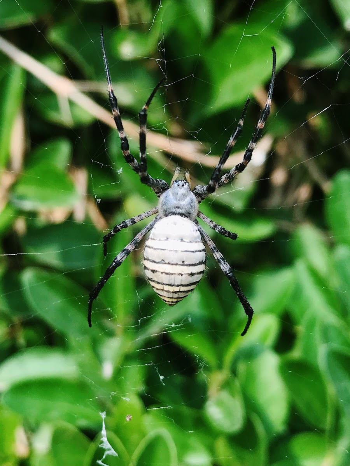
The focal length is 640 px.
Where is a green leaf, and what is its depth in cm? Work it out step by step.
Pixel: (54, 402)
Opposite edges: (4, 394), (98, 407)
Size in pixels = √((98 − 4)² + (407 − 394)²) = 95 px
Physical size ≈ 1.6 cm
Distance = focal length × physical size / size in pixels = 640 × 1.6 / 95 = 10.8 cm
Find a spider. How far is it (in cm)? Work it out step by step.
Pixel: (179, 216)
Opposite edges: (162, 81), (169, 305)
Size in pixels = √((169 − 162)² + (305 − 81)²) = 224 px
Physical size ≈ 3.9 cm
Distance = focal length × physical size / size in pixels = 640 × 3.9 / 224 = 11.1 cm
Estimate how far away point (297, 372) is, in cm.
10.1
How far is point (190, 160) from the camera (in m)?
0.12
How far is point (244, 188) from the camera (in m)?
0.12
